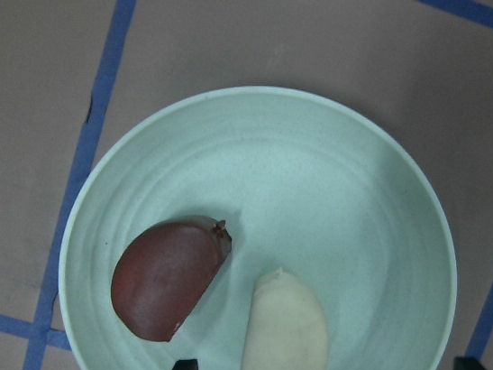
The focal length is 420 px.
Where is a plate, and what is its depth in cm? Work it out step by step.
Location: (321, 198)
Edge pixels: (60, 257), (454, 261)
Apparent size = sqrt((454 - 60)**2 + (261 - 257)**2) = 394 px
Actual size ~ 19.4 cm
Distance = focal length * actual size / apparent size = 420 * 19.4 / 394 = 20.7 cm
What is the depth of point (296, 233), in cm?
22.8
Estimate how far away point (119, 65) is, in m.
0.218
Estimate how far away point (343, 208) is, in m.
0.226
